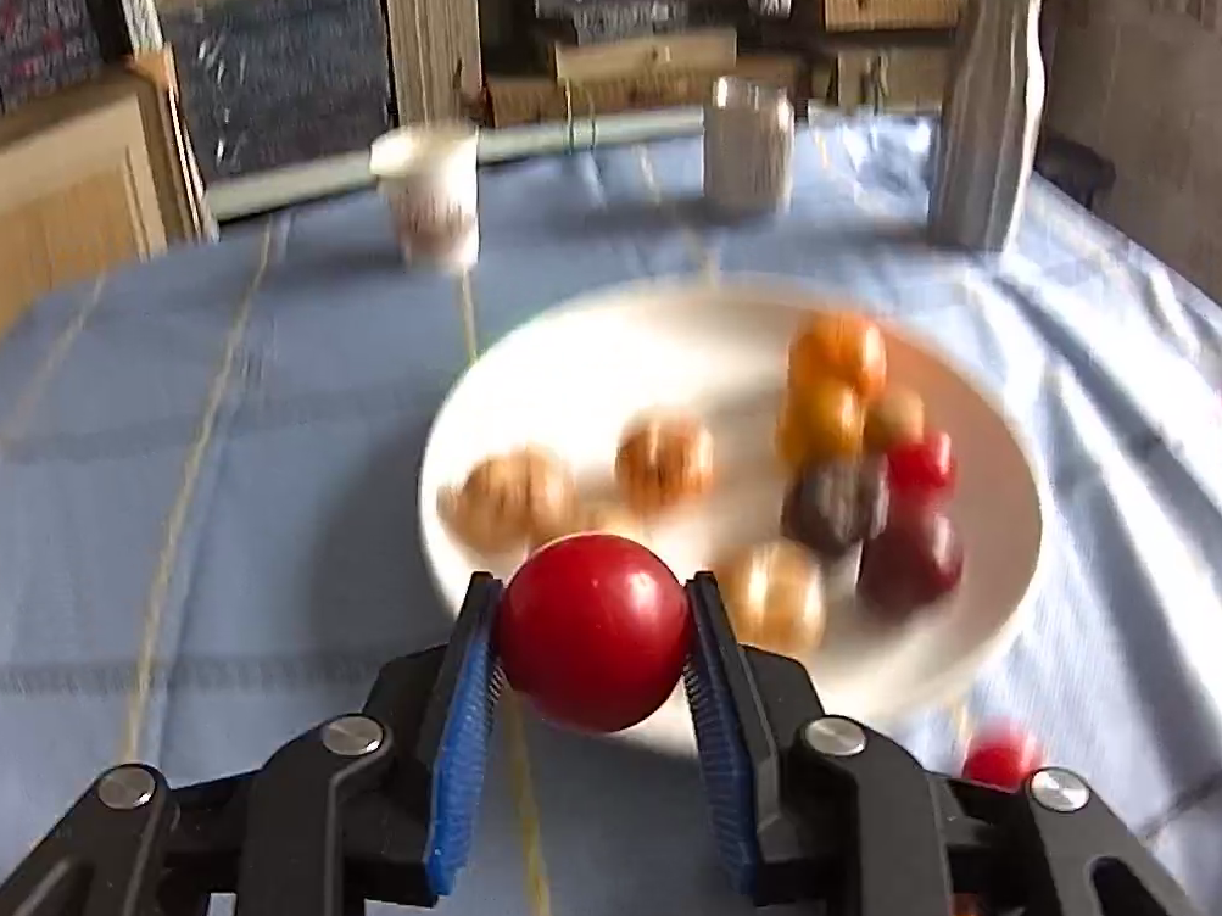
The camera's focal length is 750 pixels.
### For the white plate at pixel (570, 375) to reach the location of the red tomato at pixel (590, 634), what distances along the camera's left/right, up/down and forward/back are needed? Answer in millimetres.
right by 9 mm / down by 48 mm / back by 263 mm

### If the fingers spread to 70 mm, is the red tomato at pixel (590, 634) narrow enough for them? Return a boolean.
true

